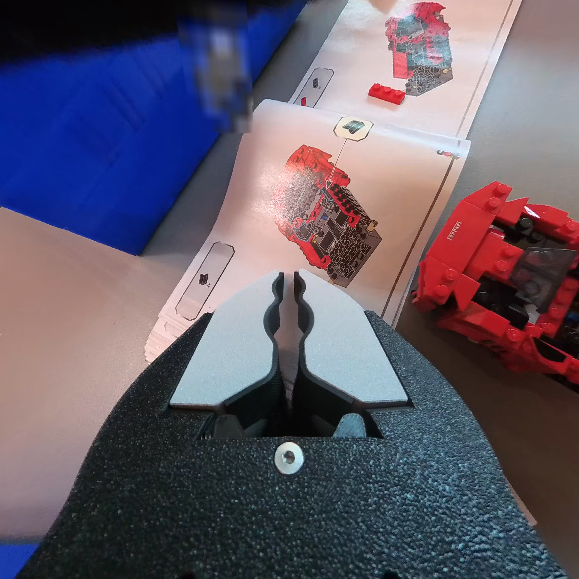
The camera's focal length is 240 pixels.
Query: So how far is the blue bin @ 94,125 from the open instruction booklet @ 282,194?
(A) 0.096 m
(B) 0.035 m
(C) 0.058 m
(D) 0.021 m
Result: (A)
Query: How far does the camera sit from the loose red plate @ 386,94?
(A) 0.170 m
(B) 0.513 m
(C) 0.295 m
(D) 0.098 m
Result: (A)
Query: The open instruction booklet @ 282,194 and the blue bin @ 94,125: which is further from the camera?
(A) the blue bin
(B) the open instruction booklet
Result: (B)
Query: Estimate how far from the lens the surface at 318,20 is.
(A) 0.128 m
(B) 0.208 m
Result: (B)
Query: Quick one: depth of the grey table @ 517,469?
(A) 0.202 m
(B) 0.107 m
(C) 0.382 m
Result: (B)
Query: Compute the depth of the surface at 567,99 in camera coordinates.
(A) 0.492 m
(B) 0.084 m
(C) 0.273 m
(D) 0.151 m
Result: (D)
